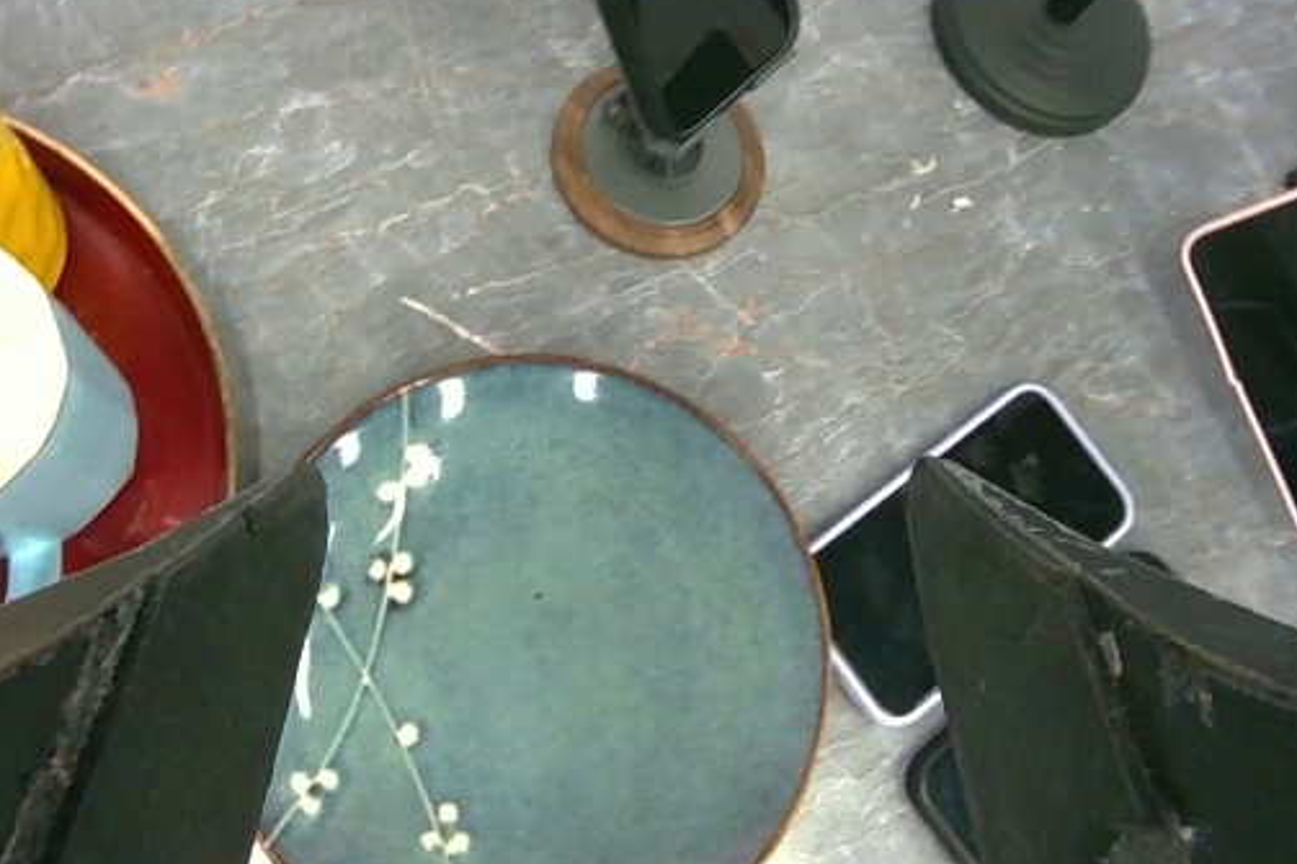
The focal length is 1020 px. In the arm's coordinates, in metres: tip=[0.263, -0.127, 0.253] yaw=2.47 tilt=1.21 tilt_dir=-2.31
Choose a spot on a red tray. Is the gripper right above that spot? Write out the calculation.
Red tray: pixel (150, 331)
Going straight down, the gripper lands at: (505, 613)
Offset right in the image ~ -0.135 m
Offset up in the image ~ 0.098 m
Image right, in the arm's axes = (cos(yaw), sin(yaw)) = (cos(2.47), sin(2.47)) = (-0.783, 0.622)
Image up, in the arm's axes = (-sin(yaw), cos(yaw)) = (-0.622, -0.783)
Move = offset right * image right + offset up * image up = -0.135 * (-0.783, 0.622) + 0.098 * (-0.622, -0.783) = (0.045, -0.161) m
Target = tip + move = (0.263, -0.127) + (0.045, -0.161) = (0.308, -0.288) m
Length of the move = sqrt(0.045**2 + (-0.161)**2) = 0.167 m
Lined up (within 0.02 m)? 0.167 >= 0.02, so no
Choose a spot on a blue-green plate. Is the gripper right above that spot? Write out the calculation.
Blue-green plate: pixel (563, 589)
Going straight down, the gripper lands at: (505, 613)
Offset right in the image ~ 0.021 m
Offset up in the image ~ 0.009 m
Image right, in the arm's axes = (cos(yaw), sin(yaw)) = (cos(2.47), sin(2.47)) = (-0.783, 0.622)
Image up, in the arm's axes = (-sin(yaw), cos(yaw)) = (-0.622, -0.783)
Move = offset right * image right + offset up * image up = 0.021 * (-0.783, 0.622) + 0.009 * (-0.622, -0.783) = (-0.022, 0.006) m
Target = tip + move = (0.263, -0.127) + (-0.022, 0.006) = (0.241, -0.121) m
Length of the move = sqrt((-0.022)**2 + 0.006**2) = 0.023 m
Lined up (within 0.02 m)? 0.023 >= 0.02, so no
